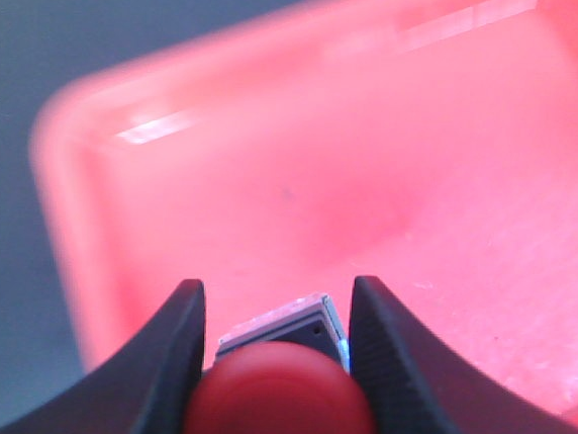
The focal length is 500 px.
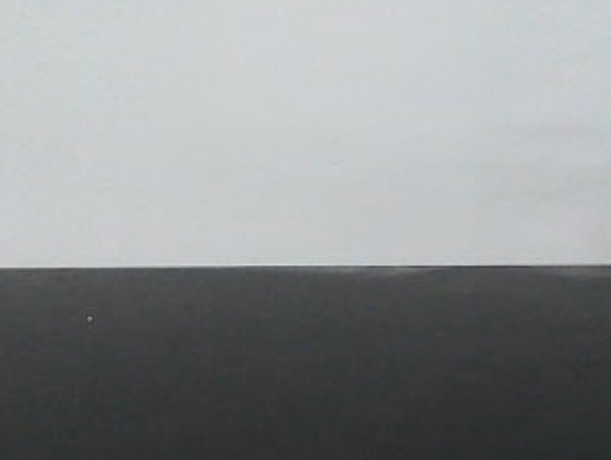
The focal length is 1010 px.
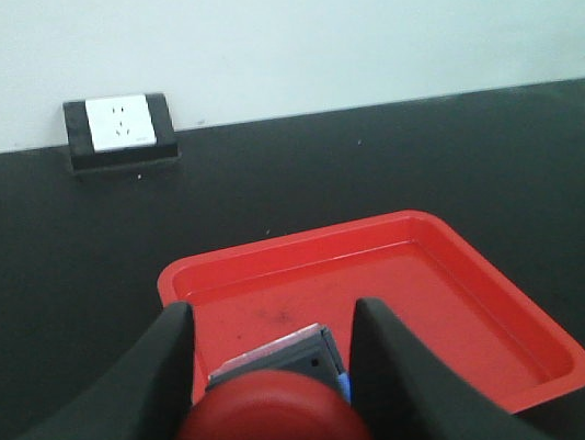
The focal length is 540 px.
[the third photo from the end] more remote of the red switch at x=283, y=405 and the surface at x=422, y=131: the surface at x=422, y=131
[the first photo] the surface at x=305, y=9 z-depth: 29.6 centimeters
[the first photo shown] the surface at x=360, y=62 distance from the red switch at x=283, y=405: 24.1 centimeters
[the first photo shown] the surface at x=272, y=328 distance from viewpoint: 14.1 centimeters
